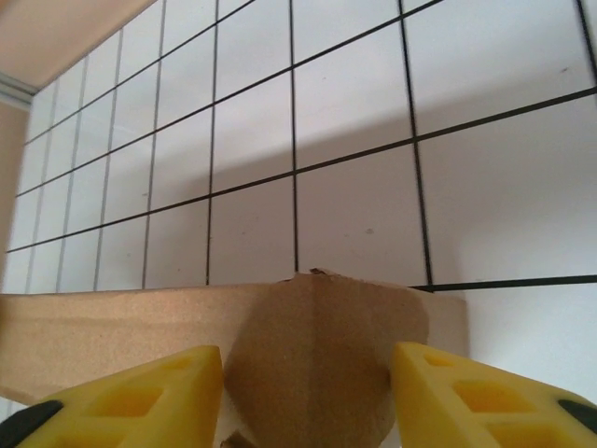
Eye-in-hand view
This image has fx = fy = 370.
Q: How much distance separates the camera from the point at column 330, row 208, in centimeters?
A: Maybe 27.8 centimeters.
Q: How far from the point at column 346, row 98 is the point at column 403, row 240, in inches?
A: 4.8 inches or so.
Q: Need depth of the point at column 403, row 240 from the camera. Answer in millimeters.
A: 243 millimeters.
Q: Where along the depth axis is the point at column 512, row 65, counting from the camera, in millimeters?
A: Its depth is about 223 millimeters.
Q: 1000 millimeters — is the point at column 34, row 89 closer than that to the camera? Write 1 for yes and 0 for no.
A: 1
